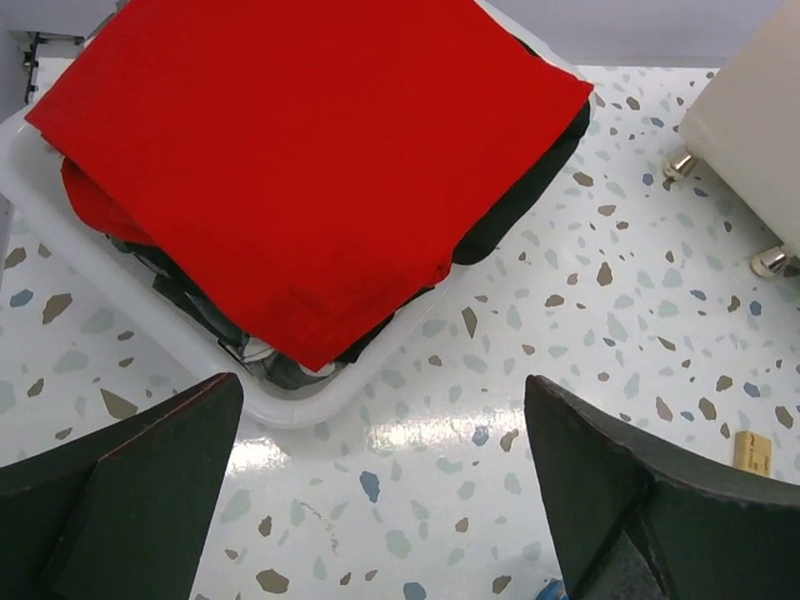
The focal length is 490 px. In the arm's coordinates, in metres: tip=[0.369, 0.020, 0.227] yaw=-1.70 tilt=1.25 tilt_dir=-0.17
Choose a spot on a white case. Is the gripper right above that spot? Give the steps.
White case: at (301, 403)
Spot straight below the gripper: (355, 458)
Gap right in the picture ≈ -0.032 m
Gap up in the picture ≈ 0.017 m
Picture right, in the arm's axes = (cos(yaw), sin(yaw)) = (cos(-1.70), sin(-1.70)) = (-0.129, -0.992)
Picture up, in the arm's axes = (-sin(yaw), cos(yaw)) = (0.992, -0.129)
Move = gap right * picture right + gap up * picture up = -0.032 * (-0.129, -0.992) + 0.017 * (0.992, -0.129) = (0.021, 0.030) m
New position = tip + move = (0.369, 0.020) + (0.021, 0.030) = (0.390, 0.050) m
Length of the move = sqrt(0.021^2 + 0.030^2) = 0.037 m
Lined up (within 0.02 m)? 0.037 >= 0.02, so no
